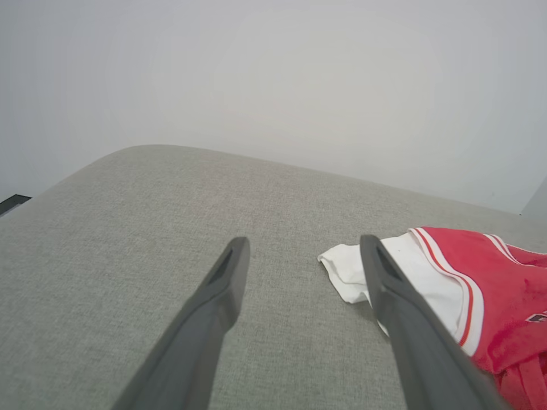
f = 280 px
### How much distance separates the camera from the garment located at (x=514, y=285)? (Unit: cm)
21.8 cm

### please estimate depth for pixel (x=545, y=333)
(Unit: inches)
6.6 in

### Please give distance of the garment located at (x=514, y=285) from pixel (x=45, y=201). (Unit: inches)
19.0 in

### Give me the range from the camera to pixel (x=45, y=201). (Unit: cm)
33.1 cm

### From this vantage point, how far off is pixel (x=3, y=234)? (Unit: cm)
27.9 cm

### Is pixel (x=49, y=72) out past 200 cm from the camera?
nope

